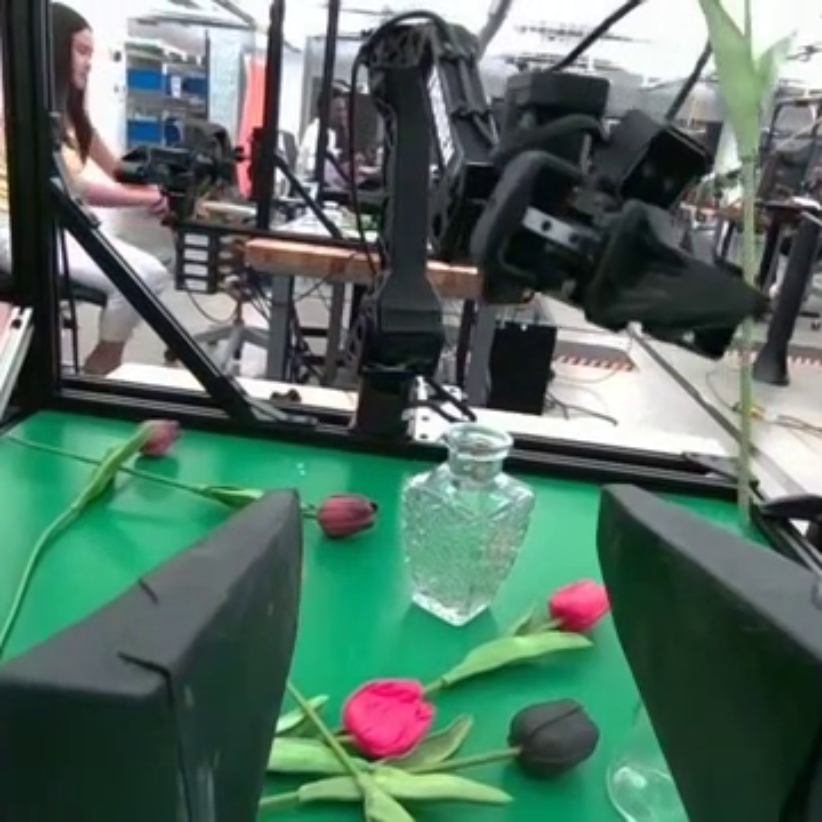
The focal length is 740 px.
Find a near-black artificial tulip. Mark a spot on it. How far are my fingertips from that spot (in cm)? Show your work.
Where the fingertips would meet: pixel (445, 531), depth ≈ 10.9 cm
Near-black artificial tulip: pixel (551, 729), depth ≈ 37.2 cm
Forward = object depth − fingertip depth = 37.2 − 10.9 = 26.3 cm
Right of the fingertips ≈ 7.9 cm
Down from the fingertips ≈ 14.5 cm
Straight-line distance = √(forward² + right² + down²) = √(26.3² + 7.9² + 14.5²) = 31.1 cm
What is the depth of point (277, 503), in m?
0.100
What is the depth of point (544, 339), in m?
2.453
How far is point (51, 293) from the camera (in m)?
0.730
